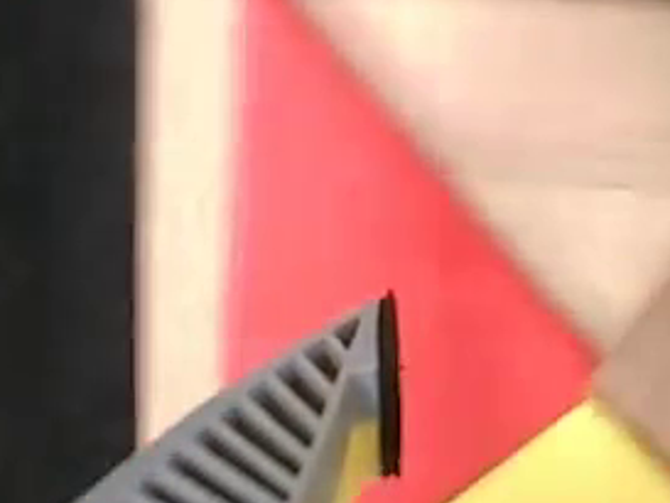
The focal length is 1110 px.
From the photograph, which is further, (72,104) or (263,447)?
(72,104)

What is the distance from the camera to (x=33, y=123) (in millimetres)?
140

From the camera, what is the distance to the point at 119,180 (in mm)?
142

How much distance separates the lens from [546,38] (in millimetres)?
131

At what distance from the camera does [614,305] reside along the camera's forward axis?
144 mm

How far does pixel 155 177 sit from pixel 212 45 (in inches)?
0.71

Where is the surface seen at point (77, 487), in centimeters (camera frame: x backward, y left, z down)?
(-16.0, 3.5, 3.2)

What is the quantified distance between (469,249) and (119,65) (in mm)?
48

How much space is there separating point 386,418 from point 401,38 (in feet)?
0.15

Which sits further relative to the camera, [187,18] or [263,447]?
[187,18]

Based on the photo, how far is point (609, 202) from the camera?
13.9cm

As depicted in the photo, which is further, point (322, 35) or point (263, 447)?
point (322, 35)

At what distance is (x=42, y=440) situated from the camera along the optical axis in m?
0.16

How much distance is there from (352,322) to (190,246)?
0.03 m

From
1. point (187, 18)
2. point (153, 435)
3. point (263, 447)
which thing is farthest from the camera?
point (153, 435)

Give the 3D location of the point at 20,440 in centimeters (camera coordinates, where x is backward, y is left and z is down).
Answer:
(-15.7, 4.2, 2.5)

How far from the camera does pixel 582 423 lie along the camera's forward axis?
14.7 centimetres

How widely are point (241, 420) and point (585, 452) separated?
0.193 feet

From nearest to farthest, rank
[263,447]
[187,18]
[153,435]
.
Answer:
1. [263,447]
2. [187,18]
3. [153,435]

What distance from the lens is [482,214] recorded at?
0.461ft

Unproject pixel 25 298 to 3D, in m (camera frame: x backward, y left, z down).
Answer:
(-0.149, 0.039, 0.006)

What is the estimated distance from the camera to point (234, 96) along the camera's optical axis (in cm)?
13.4

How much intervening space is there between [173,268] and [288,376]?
0.03 m
